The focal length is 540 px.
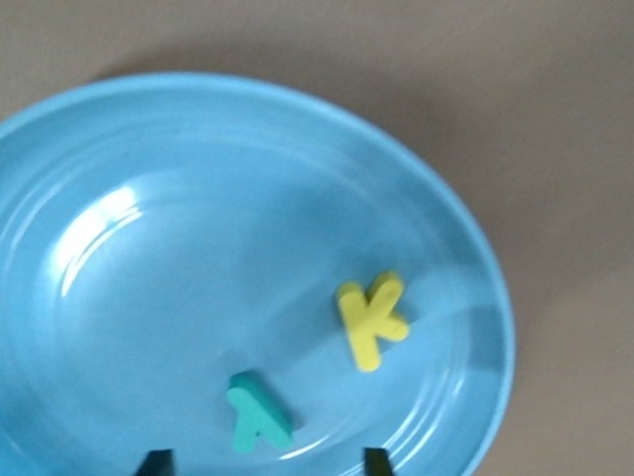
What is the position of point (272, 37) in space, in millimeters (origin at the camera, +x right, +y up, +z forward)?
(-13, 57, 155)

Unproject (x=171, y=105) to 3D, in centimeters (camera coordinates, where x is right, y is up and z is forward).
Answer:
(-4.0, 3.6, 14.7)

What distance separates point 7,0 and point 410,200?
0.415ft

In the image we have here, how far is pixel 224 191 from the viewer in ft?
0.544

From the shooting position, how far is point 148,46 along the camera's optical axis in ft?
0.508

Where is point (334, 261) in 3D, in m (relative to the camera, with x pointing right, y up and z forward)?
(0.006, -0.008, 0.177)

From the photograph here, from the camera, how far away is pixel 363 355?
18.3 cm

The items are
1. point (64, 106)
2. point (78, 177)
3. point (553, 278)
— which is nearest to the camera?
point (64, 106)

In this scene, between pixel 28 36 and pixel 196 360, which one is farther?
pixel 196 360

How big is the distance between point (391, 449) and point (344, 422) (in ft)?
0.068

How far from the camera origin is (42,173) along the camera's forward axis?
15.9cm

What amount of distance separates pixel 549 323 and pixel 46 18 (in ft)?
0.621

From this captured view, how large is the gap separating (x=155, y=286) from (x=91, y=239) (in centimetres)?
2.5

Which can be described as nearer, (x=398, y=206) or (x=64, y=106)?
(x=64, y=106)

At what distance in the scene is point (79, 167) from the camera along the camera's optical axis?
16.0cm

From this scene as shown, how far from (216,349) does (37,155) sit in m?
0.086

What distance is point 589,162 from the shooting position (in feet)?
0.559

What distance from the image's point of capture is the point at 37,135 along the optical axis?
0.149m

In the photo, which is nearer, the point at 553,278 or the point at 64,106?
the point at 64,106

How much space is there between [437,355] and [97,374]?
0.405ft

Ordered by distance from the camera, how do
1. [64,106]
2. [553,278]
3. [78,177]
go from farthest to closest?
[553,278]
[78,177]
[64,106]

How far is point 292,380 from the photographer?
195 mm

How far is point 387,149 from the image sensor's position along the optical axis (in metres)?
0.143
